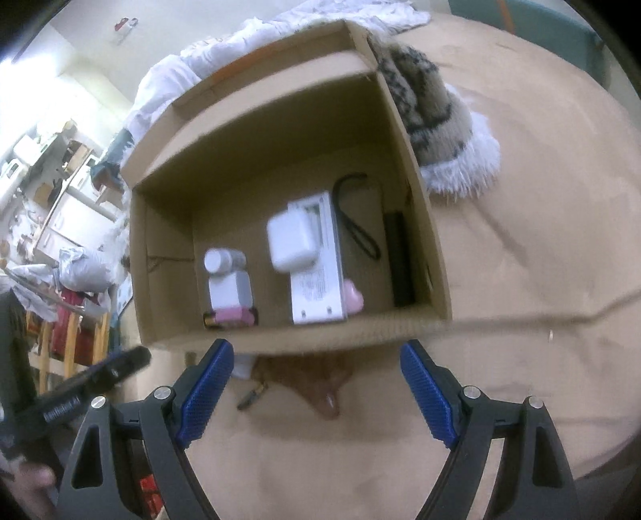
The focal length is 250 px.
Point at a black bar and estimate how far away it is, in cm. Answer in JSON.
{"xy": [400, 260], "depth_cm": 20.5}
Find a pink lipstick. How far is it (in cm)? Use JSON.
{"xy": [232, 315], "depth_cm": 24.0}
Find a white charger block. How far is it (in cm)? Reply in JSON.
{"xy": [290, 239], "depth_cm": 19.9}
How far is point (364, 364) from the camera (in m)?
0.200
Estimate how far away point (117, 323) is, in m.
1.188
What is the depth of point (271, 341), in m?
0.178
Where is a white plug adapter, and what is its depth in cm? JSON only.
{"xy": [228, 289], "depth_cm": 25.0}
